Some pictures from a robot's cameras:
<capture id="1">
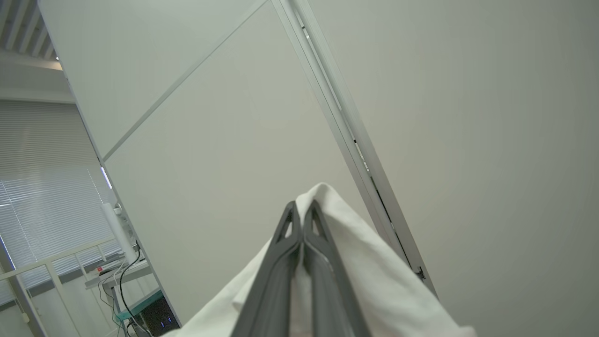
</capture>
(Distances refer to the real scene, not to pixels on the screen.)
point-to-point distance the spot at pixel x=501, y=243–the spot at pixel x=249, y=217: 59.2 cm
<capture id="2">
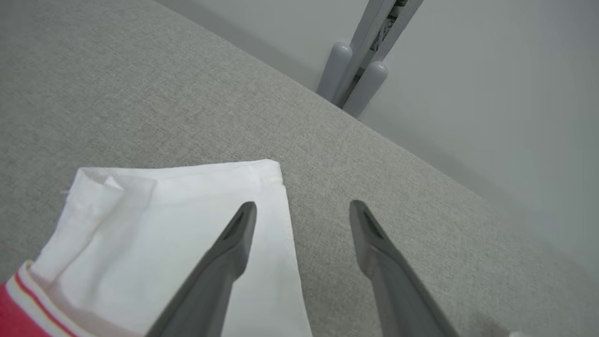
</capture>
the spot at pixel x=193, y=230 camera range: 14.5 cm
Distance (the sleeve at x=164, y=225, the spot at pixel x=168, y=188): 2.5 cm
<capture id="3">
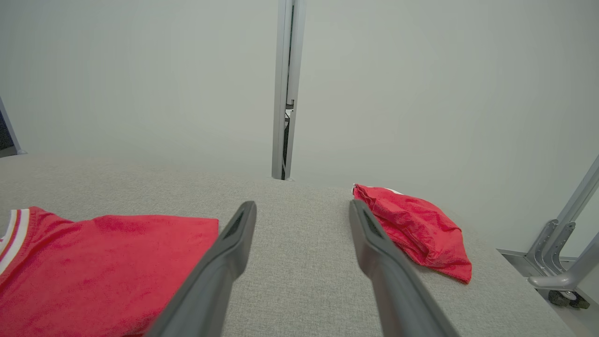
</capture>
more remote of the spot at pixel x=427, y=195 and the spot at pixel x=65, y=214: the spot at pixel x=427, y=195
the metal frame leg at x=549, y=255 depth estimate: 80.8 cm
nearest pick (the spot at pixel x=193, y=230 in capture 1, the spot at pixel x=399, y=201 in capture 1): the spot at pixel x=399, y=201 in capture 1
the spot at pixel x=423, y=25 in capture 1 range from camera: 44.3 cm
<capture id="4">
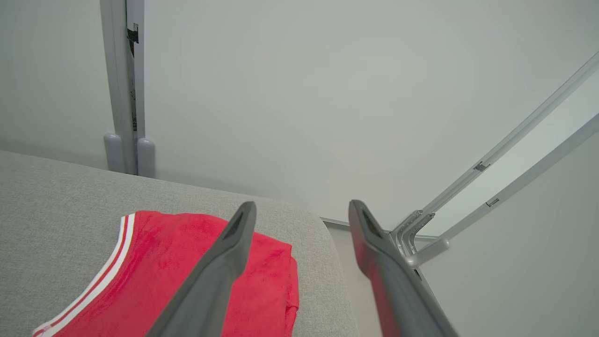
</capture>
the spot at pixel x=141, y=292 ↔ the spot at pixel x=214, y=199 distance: 18.6 cm
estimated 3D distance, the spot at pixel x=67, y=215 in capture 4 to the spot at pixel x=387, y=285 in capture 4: 36.8 cm
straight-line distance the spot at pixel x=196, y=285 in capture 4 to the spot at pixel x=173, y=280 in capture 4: 19.0 cm
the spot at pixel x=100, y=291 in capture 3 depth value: 18.7 cm
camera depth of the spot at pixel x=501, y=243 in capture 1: 45.5 cm
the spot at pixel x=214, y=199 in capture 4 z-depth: 38.0 cm
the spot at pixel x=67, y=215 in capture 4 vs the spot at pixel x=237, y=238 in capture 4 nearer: the spot at pixel x=237, y=238 in capture 4
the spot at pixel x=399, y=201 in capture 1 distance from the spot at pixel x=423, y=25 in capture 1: 36.5 cm
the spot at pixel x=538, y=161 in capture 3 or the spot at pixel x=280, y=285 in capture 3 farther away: the spot at pixel x=538, y=161 in capture 3
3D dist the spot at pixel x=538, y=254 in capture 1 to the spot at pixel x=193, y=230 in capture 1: 88.4 cm
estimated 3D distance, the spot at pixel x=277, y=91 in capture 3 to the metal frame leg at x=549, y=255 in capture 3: 113.7 cm
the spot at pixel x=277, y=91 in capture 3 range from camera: 69.6 cm
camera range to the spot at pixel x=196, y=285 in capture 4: 6.6 cm
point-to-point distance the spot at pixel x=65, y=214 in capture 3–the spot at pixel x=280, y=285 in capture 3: 31.4 cm
